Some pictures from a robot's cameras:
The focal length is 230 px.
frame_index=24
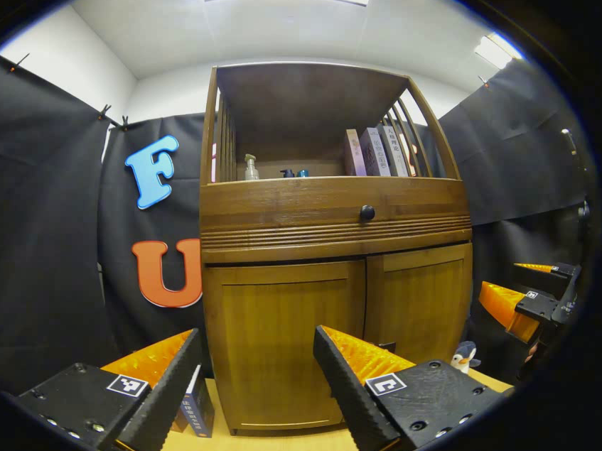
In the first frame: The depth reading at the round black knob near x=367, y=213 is 369 millimeters.
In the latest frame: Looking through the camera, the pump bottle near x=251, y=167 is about 715 millimeters away.
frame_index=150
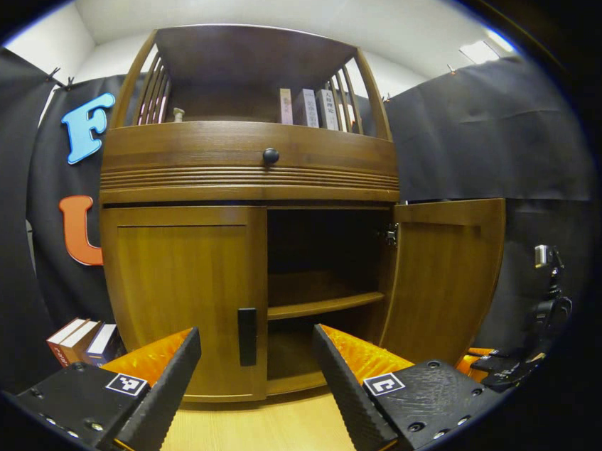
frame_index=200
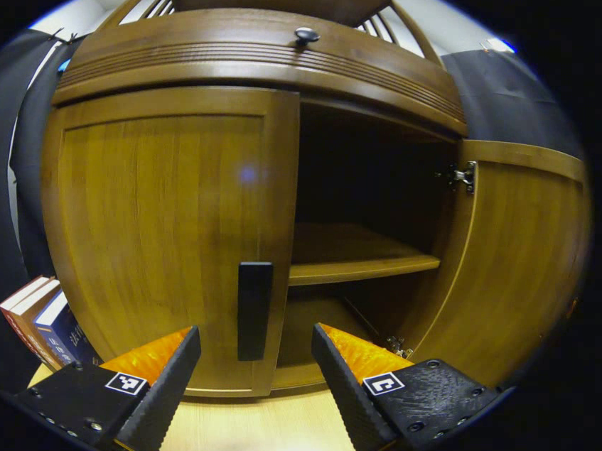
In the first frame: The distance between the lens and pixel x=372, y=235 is 375 millimeters.
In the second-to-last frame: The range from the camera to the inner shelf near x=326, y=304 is 417 millimeters.
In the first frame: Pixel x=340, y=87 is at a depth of 592 millimeters.
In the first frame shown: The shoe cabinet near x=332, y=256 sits 364 millimeters from the camera.
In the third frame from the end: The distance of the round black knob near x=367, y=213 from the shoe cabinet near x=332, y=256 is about 99 millimeters.
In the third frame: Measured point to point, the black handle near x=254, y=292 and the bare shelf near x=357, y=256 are 170 millimeters apart.
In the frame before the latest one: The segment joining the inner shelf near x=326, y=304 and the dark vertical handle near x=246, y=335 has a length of 166 millimeters.
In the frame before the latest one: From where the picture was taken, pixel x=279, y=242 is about 679 millimeters away.
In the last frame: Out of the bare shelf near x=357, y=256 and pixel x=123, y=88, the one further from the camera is the bare shelf near x=357, y=256.
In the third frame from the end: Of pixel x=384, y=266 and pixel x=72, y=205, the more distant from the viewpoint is pixel x=72, y=205.
